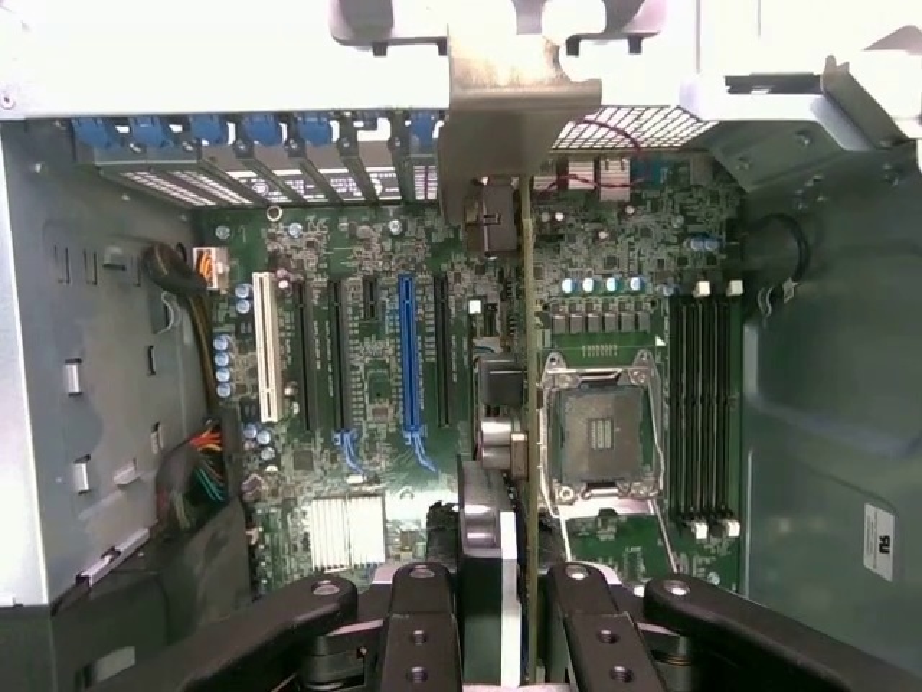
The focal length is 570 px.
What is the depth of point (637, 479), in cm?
35.1
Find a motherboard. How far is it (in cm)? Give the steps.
Location: (360, 316)
Opposite edges: (216, 376), (738, 371)
Size in pixels = sqrt((738 - 216)^2 + (376 - 371)^2) = 522 px
Physical size ≈ 31.5 cm
Distance from the camera = focal length * physical size / size in pixels = 570 * 31.5 / 522 = 34.4 cm
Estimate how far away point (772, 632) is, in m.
0.087
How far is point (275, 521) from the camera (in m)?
0.342
